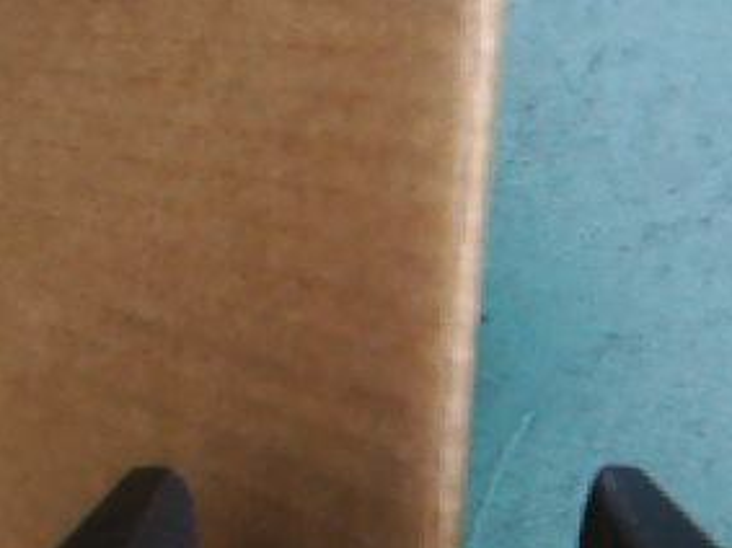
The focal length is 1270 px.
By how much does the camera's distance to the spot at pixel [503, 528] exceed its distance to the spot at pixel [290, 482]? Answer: 100 millimetres
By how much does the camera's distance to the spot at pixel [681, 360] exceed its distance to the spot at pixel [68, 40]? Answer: 65 millimetres
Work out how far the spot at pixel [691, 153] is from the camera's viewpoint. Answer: 218 millimetres
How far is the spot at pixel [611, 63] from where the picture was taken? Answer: 216 millimetres
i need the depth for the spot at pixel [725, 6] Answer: 216 millimetres
